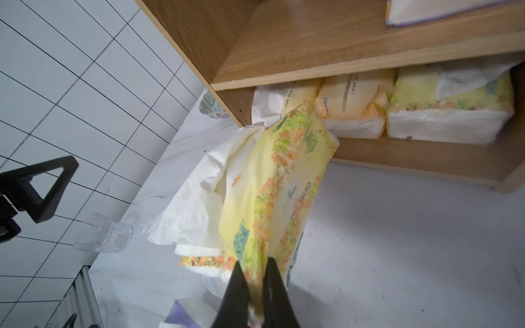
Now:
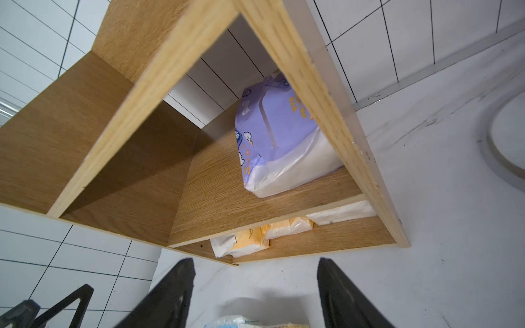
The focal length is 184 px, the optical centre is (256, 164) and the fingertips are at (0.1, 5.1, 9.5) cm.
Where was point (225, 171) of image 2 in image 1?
[317, 9]
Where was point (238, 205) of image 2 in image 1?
[333, 42]
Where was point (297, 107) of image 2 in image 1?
out of view
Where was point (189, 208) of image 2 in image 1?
[248, 51]
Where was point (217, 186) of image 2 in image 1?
[299, 26]
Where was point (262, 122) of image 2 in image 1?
out of view
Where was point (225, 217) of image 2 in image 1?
[306, 56]
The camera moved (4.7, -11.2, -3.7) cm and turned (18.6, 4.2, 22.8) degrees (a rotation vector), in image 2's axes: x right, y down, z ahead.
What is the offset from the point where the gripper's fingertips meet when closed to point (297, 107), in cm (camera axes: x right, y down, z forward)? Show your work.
Same point in image 1: out of view, so can't triangulate
Depth by eye ≈ 16.1 cm
Right of the camera ≈ 3.6 cm
Down from the camera ≈ -4.7 cm
Offset = (right, down, depth) - fingertips = (3.6, -4.7, 16.1) - (0.1, 5.1, 9.5) = (3.5, -9.8, 6.6) cm
Is that point where the fingertips would close? no
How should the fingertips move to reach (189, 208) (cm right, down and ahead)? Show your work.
Same point in image 1: (248, 51)
Lens distortion: small, but non-square pixels can throw off triangulation
Depth by eye ≈ 31.7 cm
Right of the camera ≈ -11.5 cm
Down from the camera ≈ 7.1 cm
Offset = (right, down, depth) - fingertips = (-11.5, 7.1, 31.7) - (0.1, 5.1, 9.5) = (-11.6, 2.0, 22.2) cm
Is that point where the fingertips would close? no
